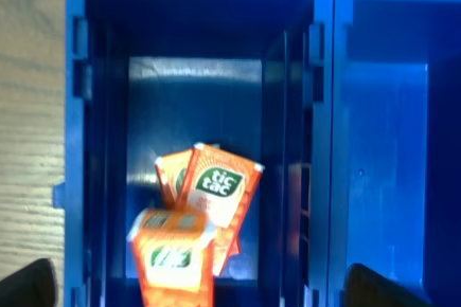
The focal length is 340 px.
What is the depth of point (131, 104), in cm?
20.6
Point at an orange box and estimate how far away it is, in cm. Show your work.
Pixel: (171, 236)
Edges: (136, 265), (211, 267)
Apparent span = sqrt((211 - 136)^2 + (267 - 265)^2) = 75 px
Actual span: about 3.4 cm
Depth = focal length * actual span / apparent span = 340 * 3.4 / 75 = 15.4 cm
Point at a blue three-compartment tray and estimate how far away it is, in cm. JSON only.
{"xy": [364, 86], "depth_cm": 21.1}
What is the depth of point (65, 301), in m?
0.12
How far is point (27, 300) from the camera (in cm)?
8.6
